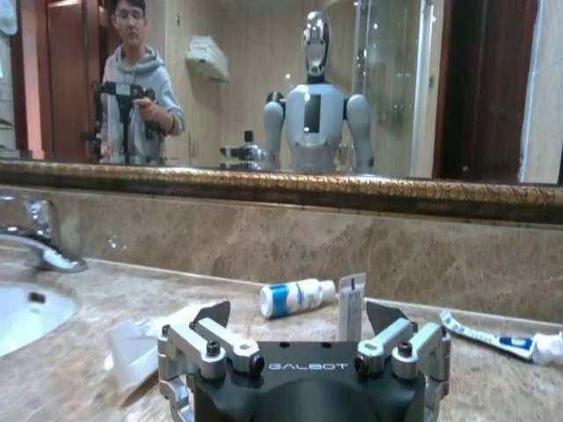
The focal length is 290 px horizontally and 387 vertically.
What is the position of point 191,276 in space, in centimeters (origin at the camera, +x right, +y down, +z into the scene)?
(-20.5, 9.8, 63.3)

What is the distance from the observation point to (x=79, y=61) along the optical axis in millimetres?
2132

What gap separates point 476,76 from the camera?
1.396 meters

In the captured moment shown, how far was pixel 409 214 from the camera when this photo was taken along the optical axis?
21.09 inches

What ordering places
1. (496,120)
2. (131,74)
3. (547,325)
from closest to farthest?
(547,325), (496,120), (131,74)

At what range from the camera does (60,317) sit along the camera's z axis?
17.74 inches

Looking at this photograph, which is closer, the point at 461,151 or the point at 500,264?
the point at 500,264

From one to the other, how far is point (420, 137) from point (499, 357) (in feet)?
5.867

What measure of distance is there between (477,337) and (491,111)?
1132 mm

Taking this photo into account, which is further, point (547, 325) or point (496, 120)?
point (496, 120)

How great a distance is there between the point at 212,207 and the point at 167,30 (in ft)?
6.679

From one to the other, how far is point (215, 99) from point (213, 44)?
0.534 m

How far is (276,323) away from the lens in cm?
45.9

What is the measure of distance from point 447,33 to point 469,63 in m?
0.171

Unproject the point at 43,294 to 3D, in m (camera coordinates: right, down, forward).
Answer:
(-0.438, 0.106, 0.519)

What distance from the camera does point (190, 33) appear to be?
2484mm

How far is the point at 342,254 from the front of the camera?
0.567 metres

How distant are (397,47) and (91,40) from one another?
229.0 centimetres

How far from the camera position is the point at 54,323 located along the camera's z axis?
1.429ft

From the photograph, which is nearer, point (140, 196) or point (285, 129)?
point (140, 196)

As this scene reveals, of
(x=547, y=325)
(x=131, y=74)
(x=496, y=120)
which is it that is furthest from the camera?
(x=131, y=74)

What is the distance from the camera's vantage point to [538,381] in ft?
1.170

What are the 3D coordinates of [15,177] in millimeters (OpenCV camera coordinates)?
(-688, -77, 732)
